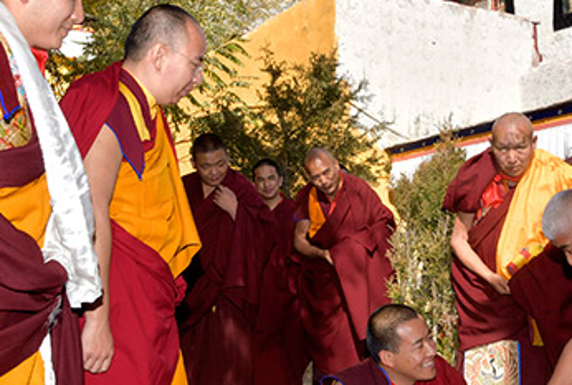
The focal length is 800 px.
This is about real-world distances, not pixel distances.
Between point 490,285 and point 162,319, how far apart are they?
217 cm

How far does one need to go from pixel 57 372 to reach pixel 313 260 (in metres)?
3.59

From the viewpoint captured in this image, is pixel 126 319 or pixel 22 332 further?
pixel 126 319

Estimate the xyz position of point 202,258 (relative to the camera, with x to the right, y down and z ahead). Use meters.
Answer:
(-0.51, 0.41, 5.01)

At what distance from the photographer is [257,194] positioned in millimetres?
5388

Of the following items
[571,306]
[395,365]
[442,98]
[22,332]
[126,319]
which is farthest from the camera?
[442,98]

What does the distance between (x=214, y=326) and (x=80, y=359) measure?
299 cm

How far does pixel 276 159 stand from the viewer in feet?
30.8

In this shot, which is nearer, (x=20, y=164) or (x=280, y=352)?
(x=20, y=164)

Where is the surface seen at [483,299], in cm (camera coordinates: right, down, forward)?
(106, 58, 418)

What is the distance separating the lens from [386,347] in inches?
121

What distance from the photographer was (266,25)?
13516mm

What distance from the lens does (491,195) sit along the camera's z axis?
438 centimetres

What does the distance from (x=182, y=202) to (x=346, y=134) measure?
23.5 ft

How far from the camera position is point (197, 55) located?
2.66 m

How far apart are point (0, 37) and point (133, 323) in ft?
3.20

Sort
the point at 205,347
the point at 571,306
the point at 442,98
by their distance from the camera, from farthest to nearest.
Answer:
the point at 442,98, the point at 205,347, the point at 571,306

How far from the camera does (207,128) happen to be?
10410 mm

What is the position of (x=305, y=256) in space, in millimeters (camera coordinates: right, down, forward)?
(137, 455, 5588)

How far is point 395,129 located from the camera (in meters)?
12.9

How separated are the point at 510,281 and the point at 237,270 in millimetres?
1816

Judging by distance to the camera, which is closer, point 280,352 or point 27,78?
point 27,78

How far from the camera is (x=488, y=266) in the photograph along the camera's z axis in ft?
13.7
